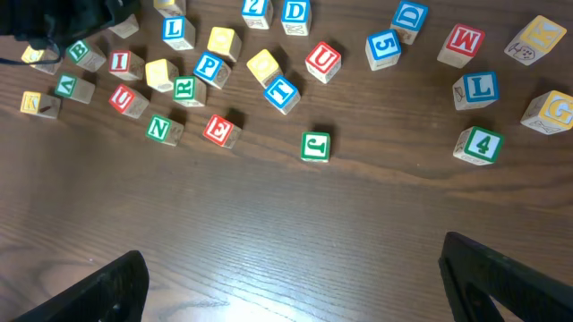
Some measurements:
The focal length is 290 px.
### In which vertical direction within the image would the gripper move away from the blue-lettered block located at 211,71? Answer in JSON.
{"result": "down"}

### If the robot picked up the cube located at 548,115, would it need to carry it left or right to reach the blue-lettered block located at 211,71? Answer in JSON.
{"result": "left"}

